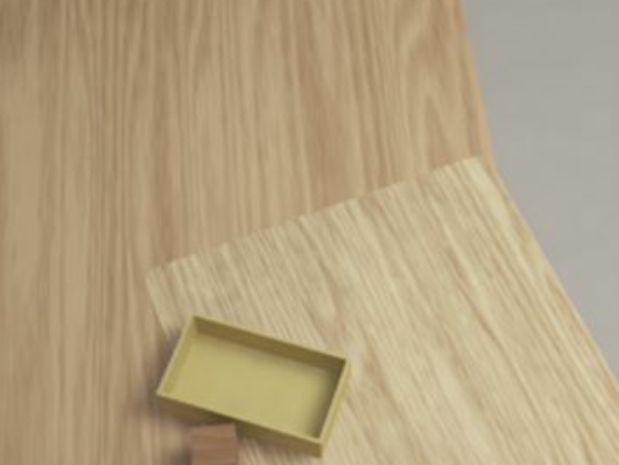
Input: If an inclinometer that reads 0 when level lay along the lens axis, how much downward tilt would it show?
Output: 58°
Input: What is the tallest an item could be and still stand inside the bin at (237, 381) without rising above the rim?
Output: 2.9 cm
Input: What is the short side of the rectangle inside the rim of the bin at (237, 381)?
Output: 6.8 cm
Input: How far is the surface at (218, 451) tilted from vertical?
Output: 90°
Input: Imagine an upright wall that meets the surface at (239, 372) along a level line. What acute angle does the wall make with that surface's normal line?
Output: 0°
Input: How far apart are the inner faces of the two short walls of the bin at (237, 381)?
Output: 12.4 cm
